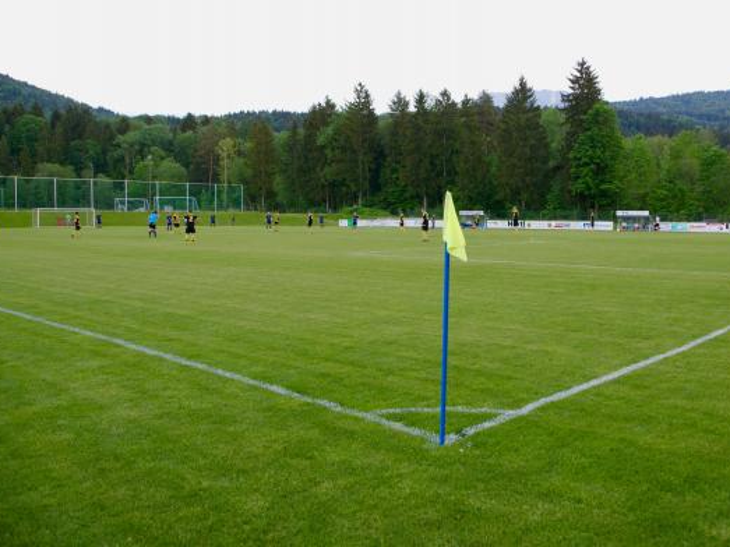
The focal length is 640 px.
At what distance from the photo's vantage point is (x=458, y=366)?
26.4 ft

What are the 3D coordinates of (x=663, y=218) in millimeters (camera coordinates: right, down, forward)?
(33131, -6111, 69975)

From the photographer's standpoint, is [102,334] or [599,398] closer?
[599,398]

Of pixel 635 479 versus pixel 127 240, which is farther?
pixel 127 240

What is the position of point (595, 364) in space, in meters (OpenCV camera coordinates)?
(2.91, 1.16, 8.01)

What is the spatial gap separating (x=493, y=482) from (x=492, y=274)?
1489 centimetres

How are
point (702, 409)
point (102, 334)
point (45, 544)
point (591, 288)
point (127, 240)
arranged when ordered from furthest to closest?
point (127, 240), point (591, 288), point (102, 334), point (702, 409), point (45, 544)

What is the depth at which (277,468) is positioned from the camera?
495 centimetres

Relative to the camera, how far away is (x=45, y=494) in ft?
15.0

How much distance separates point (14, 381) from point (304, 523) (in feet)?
16.5

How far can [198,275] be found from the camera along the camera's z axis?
1891 centimetres

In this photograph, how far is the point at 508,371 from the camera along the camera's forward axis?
7703 millimetres

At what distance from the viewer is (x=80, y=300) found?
45.2 ft

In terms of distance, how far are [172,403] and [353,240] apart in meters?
34.0

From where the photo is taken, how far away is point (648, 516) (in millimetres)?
4077

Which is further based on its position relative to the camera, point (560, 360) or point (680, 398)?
point (560, 360)

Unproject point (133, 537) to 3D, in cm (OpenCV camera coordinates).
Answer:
(-142, 163, 399)

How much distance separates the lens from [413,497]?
4425 mm

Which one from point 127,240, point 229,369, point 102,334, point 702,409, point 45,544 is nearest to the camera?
point 45,544

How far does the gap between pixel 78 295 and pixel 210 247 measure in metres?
17.6

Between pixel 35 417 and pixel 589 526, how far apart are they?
5086 millimetres

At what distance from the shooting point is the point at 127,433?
5.78 metres

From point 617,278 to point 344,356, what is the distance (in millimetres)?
11774
